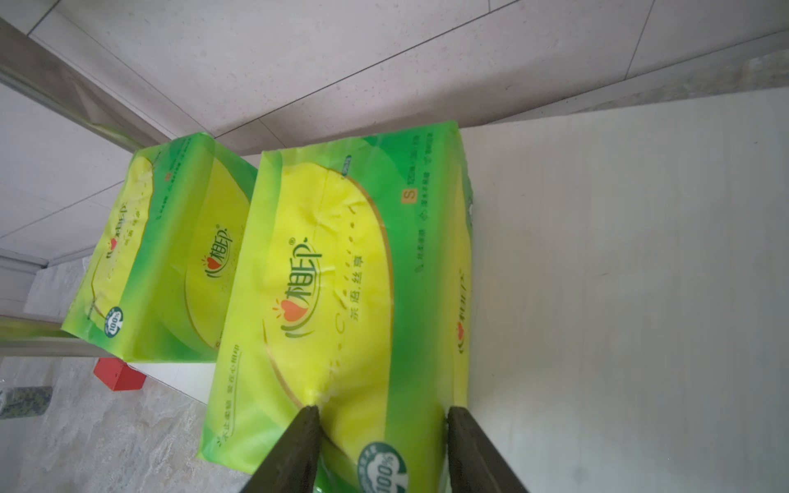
**Question:** From the camera's view, is it false that the small red block near 113,372 is to the left of the gripper?
**Answer:** no

**Question:** Under the rule 'ignore the small red block near 113,372 unless it is the farther of it and the straight green pack near 149,307 from the lens', is the small red block near 113,372 ignored?
**Answer:** no

**Question:** Turning the camera which way, right or left, would succeed in moving the small red block near 113,372 toward the centre of the frame?
**Answer:** left

**Question:** Would `dist(the small red block near 113,372) > dist(the straight green pack near 149,307)` evaluate to true, with dist measured from the camera?
**Answer:** yes

**Question:** For 'the gripper does not have the straight green pack near 149,307 on its ___ side' to be inaccurate in the camera view, which word goes in the blank, left or right?
**Answer:** left

